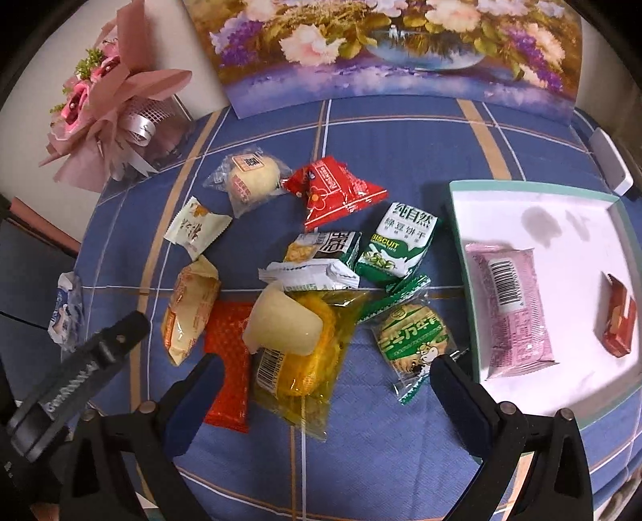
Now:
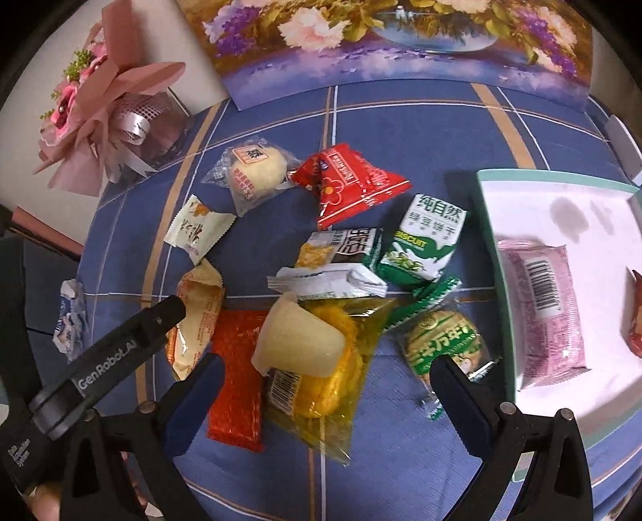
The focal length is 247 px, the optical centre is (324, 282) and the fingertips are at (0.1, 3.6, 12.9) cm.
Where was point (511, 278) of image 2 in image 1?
[476, 277]
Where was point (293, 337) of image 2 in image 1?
[278, 319]
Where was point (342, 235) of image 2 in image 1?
[325, 236]
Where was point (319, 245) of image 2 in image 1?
[304, 244]
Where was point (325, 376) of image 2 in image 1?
[305, 355]
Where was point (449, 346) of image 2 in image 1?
[417, 336]
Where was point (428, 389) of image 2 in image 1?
[400, 375]
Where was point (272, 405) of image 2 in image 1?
[258, 386]
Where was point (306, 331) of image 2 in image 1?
[290, 316]
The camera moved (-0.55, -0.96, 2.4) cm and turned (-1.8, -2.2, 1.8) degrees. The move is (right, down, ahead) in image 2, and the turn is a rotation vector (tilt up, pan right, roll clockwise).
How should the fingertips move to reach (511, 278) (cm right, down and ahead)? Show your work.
Match in image 1: (476, 277)
Lens distortion: too large to triangulate
Estimated depth ≈ 13.1 cm
Right of the camera ≈ 12.5 cm
Down from the camera ≈ -0.3 cm
Offset = (right, down, depth) - fingertips = (12.5, -0.3, 13.1) - (0.1, 3.6, 12.9) = (12.4, -3.9, 0.2) cm
Between the fingers? no
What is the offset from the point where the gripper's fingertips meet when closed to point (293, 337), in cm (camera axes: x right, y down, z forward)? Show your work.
Match in image 1: (278, 319)
Lens distortion: small
Without the rotation = (278, 319) rotated by (1.8, 2.2, -1.8) degrees = (289, 312)
Shift in y = 312 - 337 = -25 px
Pixels from centre = 312 - 282 = 30 px
Depth = (focal length * move down - pixels from centre * move ahead) / shift = (247 * (-0.96) - 30 * 2.4) / (-25) = (-237.12 - 72) / (-25) = -309.12 / (-25) = 12.4 cm
Right of the camera = (x - centre x) * depth / focal length = (293 - 324) * 12.4 / 247 = -1.6 cm
Down from the camera = (y - centre y) * depth / focal length = (337 - 282) * 12.4 / 247 = 2.8 cm
Offset = (right, down, depth) - fingertips = (-1.6, 2.8, 12.4) - (0.1, 3.6, 12.9) = (-1.7, -0.8, -0.5) cm
Between the fingers? yes
